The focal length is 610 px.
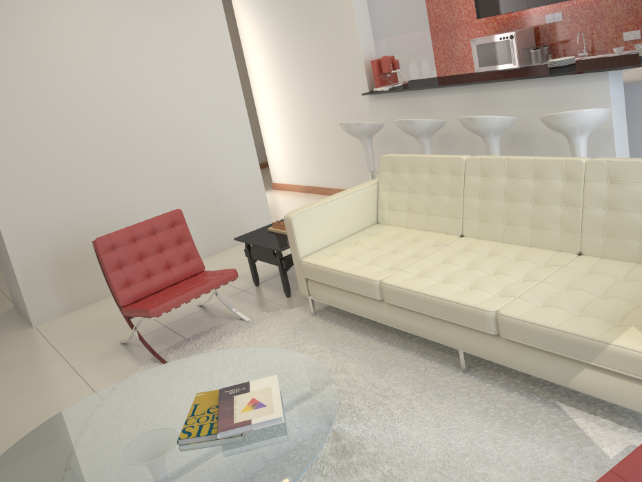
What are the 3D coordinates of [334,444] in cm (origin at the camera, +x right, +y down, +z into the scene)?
(6, 93, 288)

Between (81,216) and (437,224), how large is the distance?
10.2ft

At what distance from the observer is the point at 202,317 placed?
462 centimetres

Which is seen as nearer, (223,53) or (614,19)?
(223,53)

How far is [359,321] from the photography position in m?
4.02

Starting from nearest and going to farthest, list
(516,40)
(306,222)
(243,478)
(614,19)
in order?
(243,478) < (306,222) < (614,19) < (516,40)

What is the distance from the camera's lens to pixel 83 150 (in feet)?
17.1

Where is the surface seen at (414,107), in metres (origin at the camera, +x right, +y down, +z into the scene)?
(0.91, -1.30, 5.90)

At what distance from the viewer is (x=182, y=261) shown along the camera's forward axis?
4.51m

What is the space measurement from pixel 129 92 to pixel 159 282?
199cm

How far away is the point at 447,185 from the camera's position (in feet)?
12.8

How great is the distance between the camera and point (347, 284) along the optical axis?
3.71 meters

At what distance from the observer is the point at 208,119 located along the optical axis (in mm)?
5865

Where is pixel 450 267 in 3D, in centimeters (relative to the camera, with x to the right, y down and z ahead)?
(72, 15, 343)

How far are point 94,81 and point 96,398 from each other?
324cm

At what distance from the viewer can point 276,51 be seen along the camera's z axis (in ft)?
24.1

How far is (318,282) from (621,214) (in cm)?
184

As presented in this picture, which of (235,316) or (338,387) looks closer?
(338,387)

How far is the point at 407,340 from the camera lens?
3.66m

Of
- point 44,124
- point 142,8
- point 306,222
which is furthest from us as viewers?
point 142,8

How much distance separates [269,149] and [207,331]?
171 inches

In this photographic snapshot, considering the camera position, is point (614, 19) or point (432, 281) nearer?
point (432, 281)

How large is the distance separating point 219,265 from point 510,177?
3.07 metres
